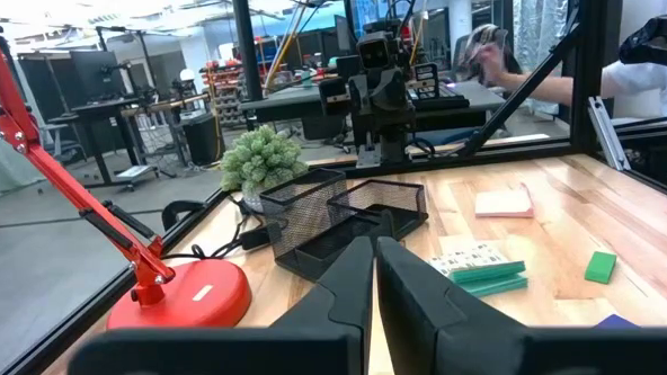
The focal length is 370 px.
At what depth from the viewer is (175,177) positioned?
128.80 inches

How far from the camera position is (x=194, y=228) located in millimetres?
620

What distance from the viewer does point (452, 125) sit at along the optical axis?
30.56 inches

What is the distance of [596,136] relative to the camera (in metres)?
0.668

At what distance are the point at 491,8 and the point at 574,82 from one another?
143.52 inches

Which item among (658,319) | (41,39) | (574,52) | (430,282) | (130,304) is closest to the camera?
(430,282)

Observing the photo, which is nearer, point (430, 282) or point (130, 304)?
point (430, 282)

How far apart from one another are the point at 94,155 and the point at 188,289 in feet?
13.079

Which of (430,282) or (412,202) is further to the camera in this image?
(412,202)

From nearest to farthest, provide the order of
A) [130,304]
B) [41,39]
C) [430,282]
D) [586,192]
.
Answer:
[430,282] < [130,304] < [586,192] < [41,39]

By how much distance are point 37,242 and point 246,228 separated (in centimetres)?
272.7

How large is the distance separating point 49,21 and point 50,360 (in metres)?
5.014

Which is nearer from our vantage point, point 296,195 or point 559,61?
point 296,195

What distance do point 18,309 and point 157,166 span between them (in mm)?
1954

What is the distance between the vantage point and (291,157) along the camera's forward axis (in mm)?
579

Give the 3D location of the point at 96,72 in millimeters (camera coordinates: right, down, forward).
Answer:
(-2417, -1171, 3724)

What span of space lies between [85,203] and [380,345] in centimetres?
31.2

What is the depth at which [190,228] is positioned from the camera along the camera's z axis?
616mm

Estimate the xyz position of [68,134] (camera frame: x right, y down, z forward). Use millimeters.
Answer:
(-2714, -541, 3741)

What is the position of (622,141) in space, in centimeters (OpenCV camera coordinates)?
(54.2, -8.7, 66.8)

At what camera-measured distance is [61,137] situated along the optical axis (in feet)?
12.216

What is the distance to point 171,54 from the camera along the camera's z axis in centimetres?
424.3

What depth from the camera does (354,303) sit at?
2.59 inches
